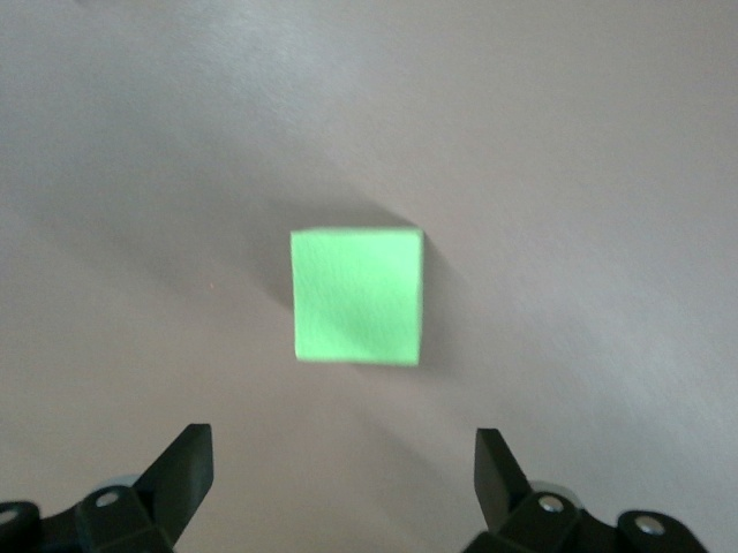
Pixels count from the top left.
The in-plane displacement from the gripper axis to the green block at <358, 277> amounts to 0.4 cm right and 6.0 cm up.
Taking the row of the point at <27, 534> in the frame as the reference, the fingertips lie above it.
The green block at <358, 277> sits 7.6 cm from the gripper's fingertips.
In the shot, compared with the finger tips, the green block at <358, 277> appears higher.
